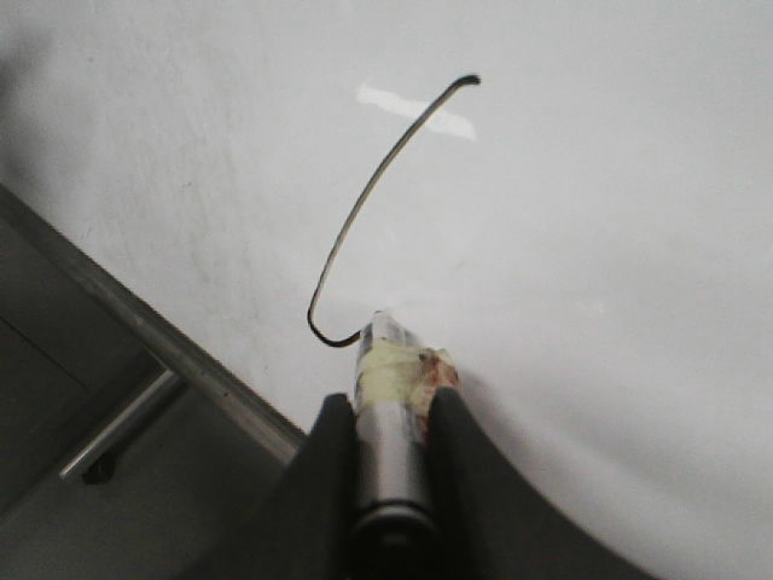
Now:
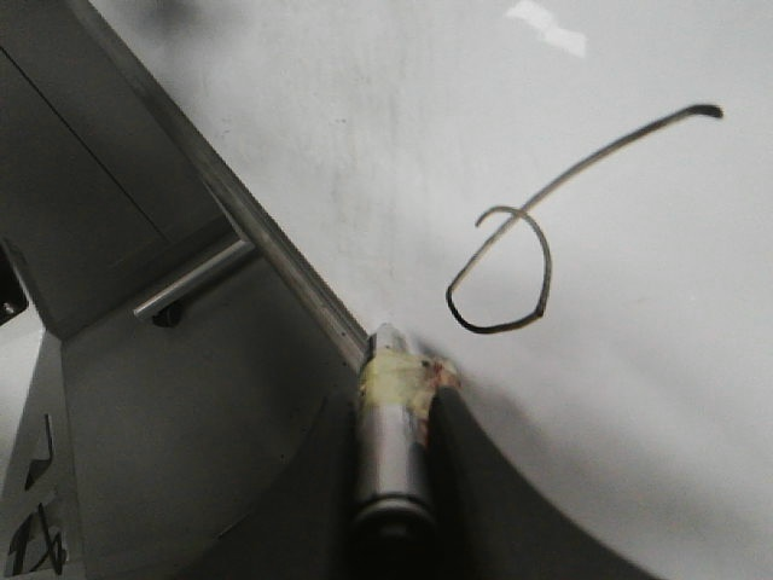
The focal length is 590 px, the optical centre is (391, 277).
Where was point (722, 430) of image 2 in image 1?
[558, 365]
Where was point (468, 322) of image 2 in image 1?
[331, 339]
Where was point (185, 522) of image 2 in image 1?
out of view
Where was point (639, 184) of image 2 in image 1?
[435, 162]
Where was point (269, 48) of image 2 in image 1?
[115, 139]
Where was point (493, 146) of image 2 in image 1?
[316, 167]
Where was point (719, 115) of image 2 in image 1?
[477, 82]
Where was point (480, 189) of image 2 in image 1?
[314, 209]
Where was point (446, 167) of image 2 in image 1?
[282, 198]
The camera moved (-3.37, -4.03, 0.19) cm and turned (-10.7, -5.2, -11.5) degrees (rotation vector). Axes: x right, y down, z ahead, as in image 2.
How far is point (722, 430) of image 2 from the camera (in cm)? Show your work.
Match in image 1: (558, 365)
Lens distortion: small
Without the rotation = (558, 365) rotated by (10.7, 5.2, 11.5) degrees = (604, 293)
Parallax in y = 293 - 430 = -137 px
Pixels from centre = 293 - 277 = 16 px
Depth = (focal length × move down - pixels from centre × move ahead) / parallax = (590 × (-4.03) - 16 × 0.19) / (-137) = (-2377.7 - 3.04) / (-137) = -2380.74 / (-137) = 17.4 cm
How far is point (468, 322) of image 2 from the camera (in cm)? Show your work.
Match in image 1: (331, 339)
Lens distortion: small
Without the rotation = (331, 339) rotated by (10.7, 5.2, 11.5) degrees = (385, 221)
Parallax in y = 221 - 322 = -101 px
Pixels from centre = 221 - 277 = -56 px
Depth = (focal length × move down - pixels from centre × move ahead) / parallax = (590 × (-4.03) - (-56) × 0.19) / (-101) = (-2377.7 - (-10.64)) / (-101) = -2367.06 / (-101) = 23.4 cm
